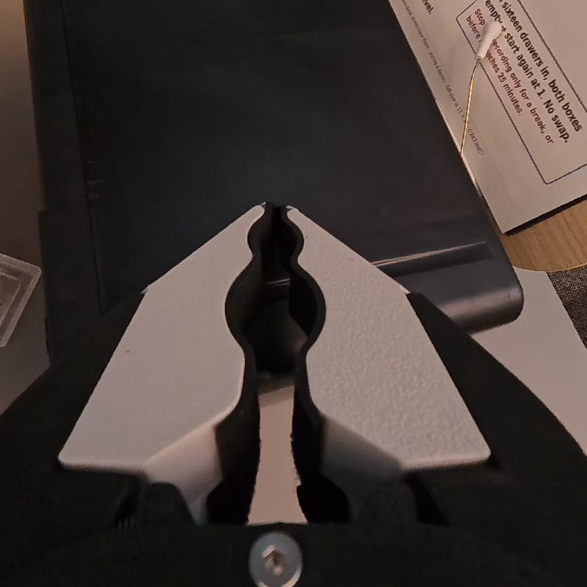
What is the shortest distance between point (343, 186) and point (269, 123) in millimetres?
37

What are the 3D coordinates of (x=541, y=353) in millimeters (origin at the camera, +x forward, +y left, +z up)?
(421, -223, -51)

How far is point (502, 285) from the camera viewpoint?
6.76 inches

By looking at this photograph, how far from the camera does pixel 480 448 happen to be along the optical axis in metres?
0.069

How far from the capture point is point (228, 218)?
15.0 cm

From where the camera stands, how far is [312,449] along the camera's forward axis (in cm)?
8.0

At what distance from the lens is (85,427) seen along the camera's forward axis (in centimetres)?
7.1

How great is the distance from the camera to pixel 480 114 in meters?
0.272

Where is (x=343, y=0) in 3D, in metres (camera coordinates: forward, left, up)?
(0.198, -0.024, 0.138)

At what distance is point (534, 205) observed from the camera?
0.256 m

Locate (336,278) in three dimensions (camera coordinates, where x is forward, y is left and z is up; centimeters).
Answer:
(10.1, -1.0, 0.4)

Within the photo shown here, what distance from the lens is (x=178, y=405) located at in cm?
7.4

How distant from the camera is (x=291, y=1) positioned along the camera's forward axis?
0.190m
